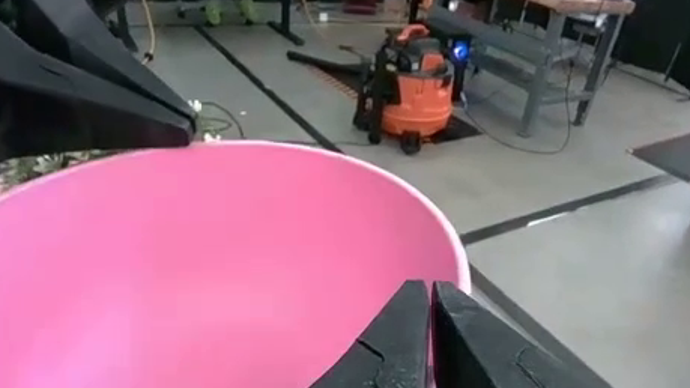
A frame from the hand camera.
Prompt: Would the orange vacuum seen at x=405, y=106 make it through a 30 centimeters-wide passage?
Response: no

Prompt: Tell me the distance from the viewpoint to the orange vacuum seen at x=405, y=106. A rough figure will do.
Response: 281 centimeters

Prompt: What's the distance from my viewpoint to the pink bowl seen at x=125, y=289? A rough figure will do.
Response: 19 centimeters

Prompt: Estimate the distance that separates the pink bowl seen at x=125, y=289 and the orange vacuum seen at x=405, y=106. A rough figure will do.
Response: 273 centimeters

